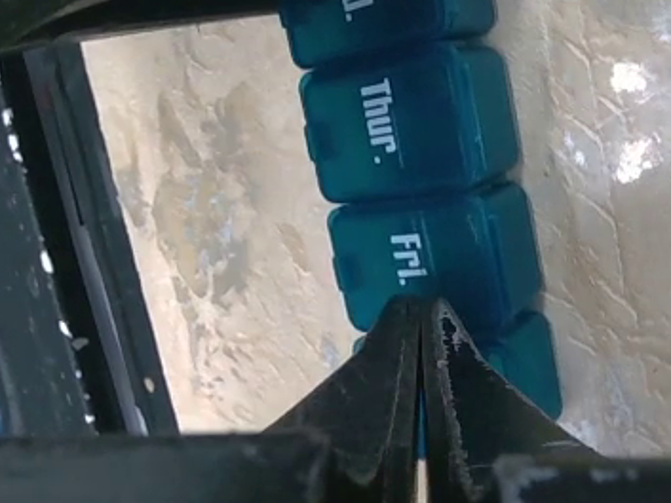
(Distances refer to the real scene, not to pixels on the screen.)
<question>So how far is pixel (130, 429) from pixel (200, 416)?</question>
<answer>4.3 centimeters</answer>
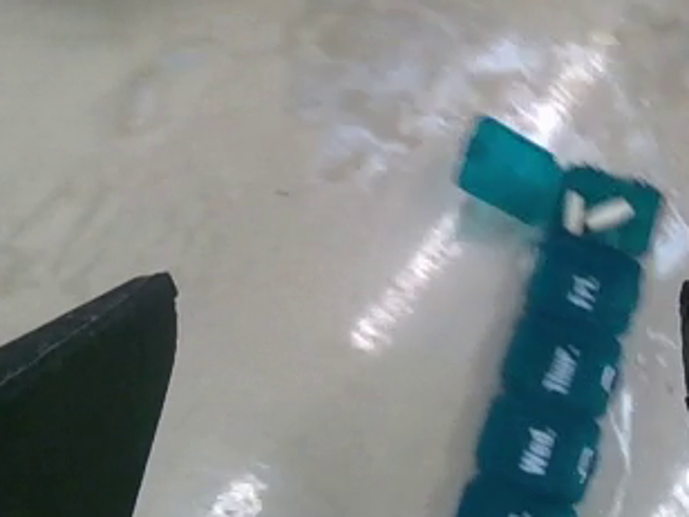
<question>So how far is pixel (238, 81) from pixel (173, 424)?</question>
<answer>13.3 centimeters</answer>
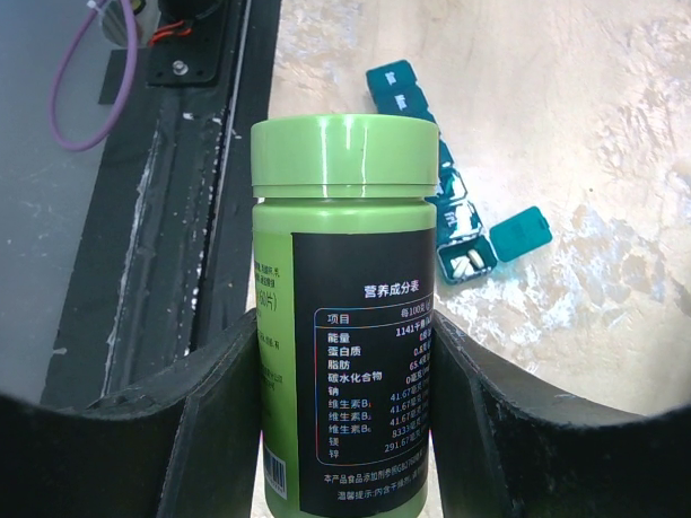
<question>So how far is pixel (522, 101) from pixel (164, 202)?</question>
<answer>32.3 centimeters</answer>
